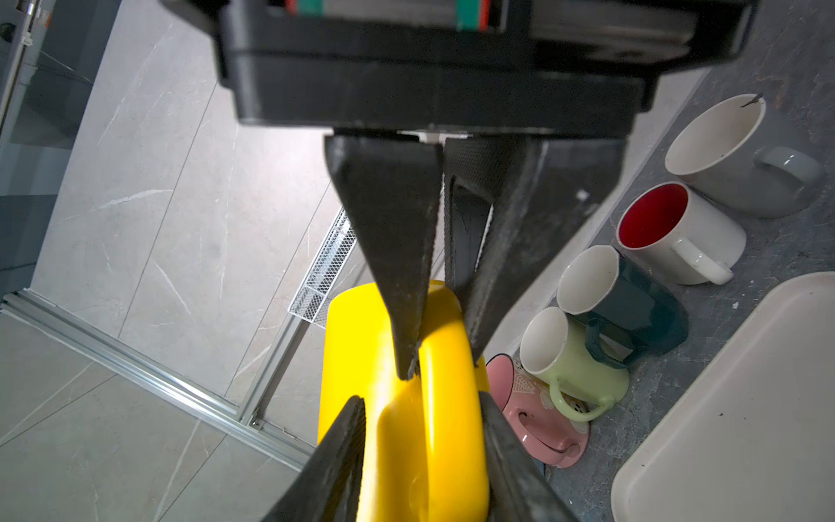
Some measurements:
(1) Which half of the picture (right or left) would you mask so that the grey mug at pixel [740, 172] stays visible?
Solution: left
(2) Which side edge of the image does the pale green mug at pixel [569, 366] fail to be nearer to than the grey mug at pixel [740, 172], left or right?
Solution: right
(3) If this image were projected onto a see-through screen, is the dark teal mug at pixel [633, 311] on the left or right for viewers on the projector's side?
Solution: right
